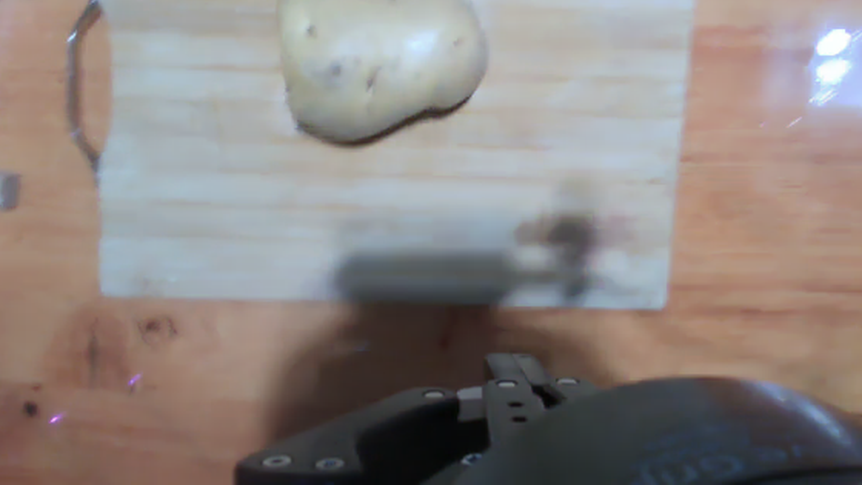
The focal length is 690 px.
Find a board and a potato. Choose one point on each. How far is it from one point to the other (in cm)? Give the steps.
Board: at (257, 214), depth: about 40.4 cm
Potato: at (385, 54), depth: about 33.3 cm
Difference in the image plane: about 10.8 cm
Depth difference = 40.4 - 33.3 = 7.1 cm
Distance = sqrt(difference in the image plane^2 + depth difference^2) = sqrt(10.8^2 + 7.1^2) = 12.9 cm
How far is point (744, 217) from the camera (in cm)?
42.8
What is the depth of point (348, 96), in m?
0.338
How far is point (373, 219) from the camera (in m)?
0.406
